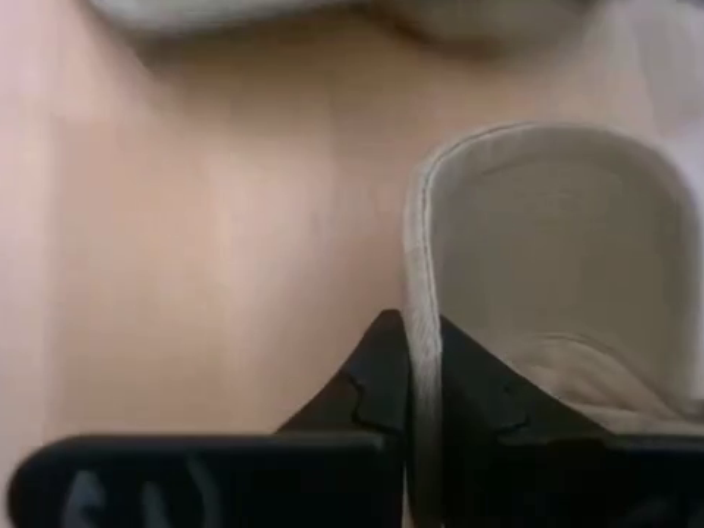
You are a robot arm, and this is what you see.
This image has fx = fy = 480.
> Which object, the point at [480, 169] or the point at [182, 40], has more distance to the camera?
the point at [182, 40]
> Does the point at [596, 368] appear deeper in the image than the point at [371, 65]? Yes or no?
no
> What depth would a depth sensor at the camera report for the point at [241, 365]? Roughly is fine.
17 centimeters
> From this vantage point, how far off is the point at [19, 157]? Roughly is fine.
16 centimeters
> From this vantage point, how far off is the point at [57, 69]? Roughly is fine.
17 centimeters
